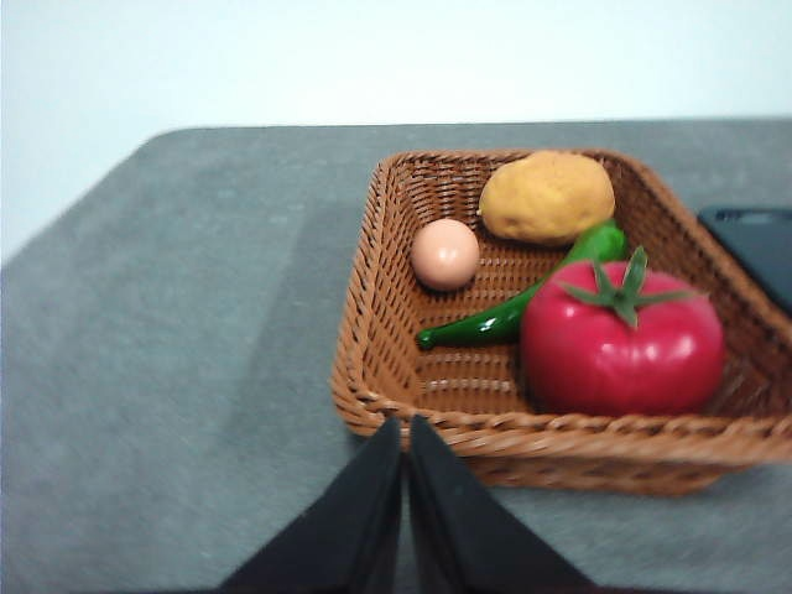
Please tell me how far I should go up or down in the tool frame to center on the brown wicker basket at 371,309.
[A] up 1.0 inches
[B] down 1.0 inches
B
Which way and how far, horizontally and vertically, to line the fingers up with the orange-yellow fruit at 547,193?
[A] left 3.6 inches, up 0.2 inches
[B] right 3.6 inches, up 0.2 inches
B
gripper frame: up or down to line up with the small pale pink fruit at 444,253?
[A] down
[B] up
A
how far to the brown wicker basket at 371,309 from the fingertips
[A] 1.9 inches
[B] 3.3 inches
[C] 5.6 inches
C
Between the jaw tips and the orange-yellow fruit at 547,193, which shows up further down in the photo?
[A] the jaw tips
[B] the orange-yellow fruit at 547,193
A
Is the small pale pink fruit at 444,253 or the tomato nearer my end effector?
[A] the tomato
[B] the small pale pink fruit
A
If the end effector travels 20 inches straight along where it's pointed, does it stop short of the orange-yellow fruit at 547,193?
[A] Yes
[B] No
B
